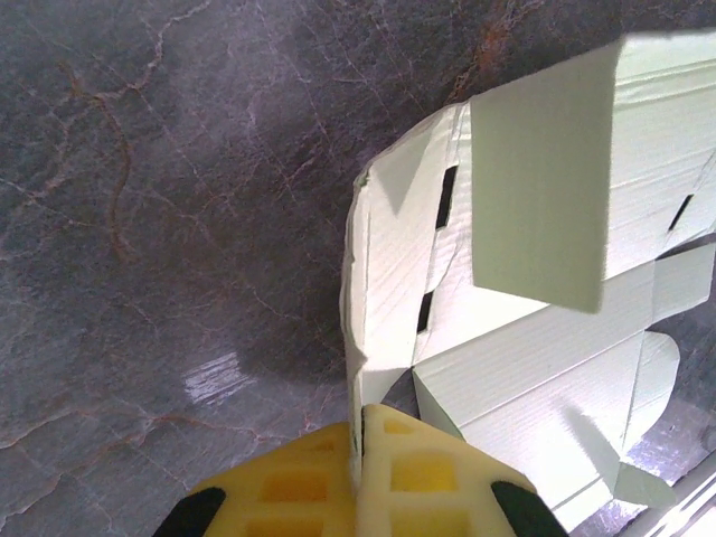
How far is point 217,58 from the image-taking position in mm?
105

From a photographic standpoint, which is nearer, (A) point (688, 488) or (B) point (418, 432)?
(B) point (418, 432)

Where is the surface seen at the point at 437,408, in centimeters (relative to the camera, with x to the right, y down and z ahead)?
(3.4, 5.6, 17.6)

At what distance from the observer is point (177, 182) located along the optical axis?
110mm

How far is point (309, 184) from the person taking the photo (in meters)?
0.13

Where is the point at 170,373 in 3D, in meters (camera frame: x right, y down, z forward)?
(-0.052, 0.030, 0.126)

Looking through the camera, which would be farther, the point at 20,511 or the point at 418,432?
the point at 20,511

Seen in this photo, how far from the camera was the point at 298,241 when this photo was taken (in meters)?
0.13

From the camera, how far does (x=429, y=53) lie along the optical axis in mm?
129

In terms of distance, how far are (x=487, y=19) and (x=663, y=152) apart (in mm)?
103

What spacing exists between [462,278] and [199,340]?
0.306 feet

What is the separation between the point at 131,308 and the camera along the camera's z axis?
115mm

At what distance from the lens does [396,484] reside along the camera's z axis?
6.8 cm

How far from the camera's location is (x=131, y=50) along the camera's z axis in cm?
9.7

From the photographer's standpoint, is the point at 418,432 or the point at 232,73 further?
the point at 232,73

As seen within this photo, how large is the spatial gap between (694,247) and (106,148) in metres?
0.28

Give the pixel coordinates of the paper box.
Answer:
(537, 280)

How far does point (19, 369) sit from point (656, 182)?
0.24 metres
